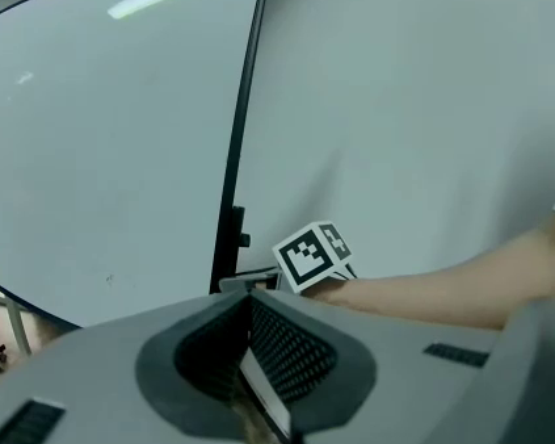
### How much extra distance from the camera does the point at <267, 160> have compared with the point at <97, 258> in centimeters?
83.4 cm

### Which sits closer to the camera, the point at <265, 76> or the whiteboard seen at <87, 143>, in this frame?
the whiteboard seen at <87, 143>

### From the camera's point of view, is the point at <277, 11> or the point at <80, 205> farther away?
the point at <277, 11>

